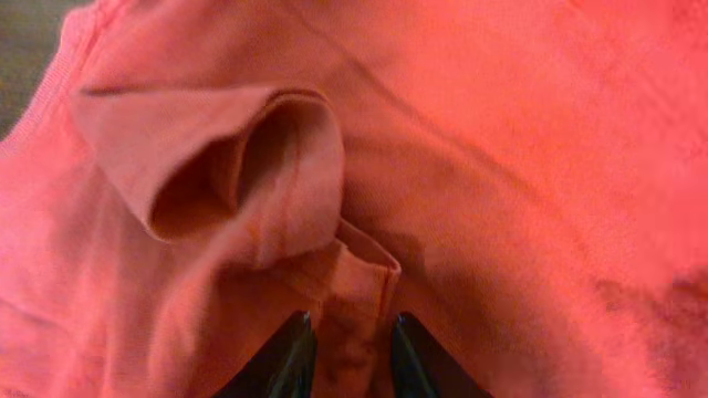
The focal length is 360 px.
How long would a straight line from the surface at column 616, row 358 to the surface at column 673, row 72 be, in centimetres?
7.5 centimetres
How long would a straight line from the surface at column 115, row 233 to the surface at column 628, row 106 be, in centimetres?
16.1 centimetres
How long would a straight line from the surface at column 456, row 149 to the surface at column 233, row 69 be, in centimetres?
8.5 centimetres
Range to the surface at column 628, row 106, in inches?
3.7 inches
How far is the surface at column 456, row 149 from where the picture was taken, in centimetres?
10.6 centimetres
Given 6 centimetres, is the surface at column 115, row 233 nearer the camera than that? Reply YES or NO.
NO
